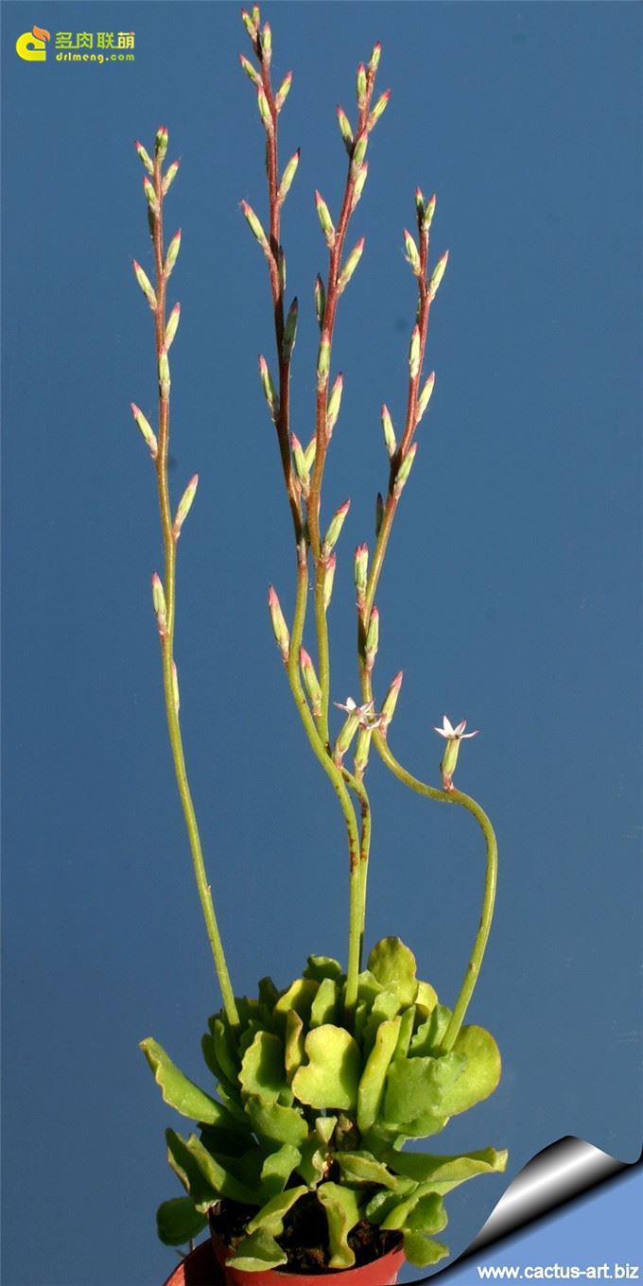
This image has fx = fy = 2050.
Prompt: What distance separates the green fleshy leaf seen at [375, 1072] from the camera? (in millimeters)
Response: 536 mm.

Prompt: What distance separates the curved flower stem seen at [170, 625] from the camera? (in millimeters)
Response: 543 mm.

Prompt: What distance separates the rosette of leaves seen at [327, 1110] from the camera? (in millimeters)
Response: 575 mm.

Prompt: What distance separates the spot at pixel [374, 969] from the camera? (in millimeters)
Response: 587 mm.

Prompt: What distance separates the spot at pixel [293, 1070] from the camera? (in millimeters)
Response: 537 mm.

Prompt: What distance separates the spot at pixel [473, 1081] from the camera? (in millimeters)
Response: 554 mm.

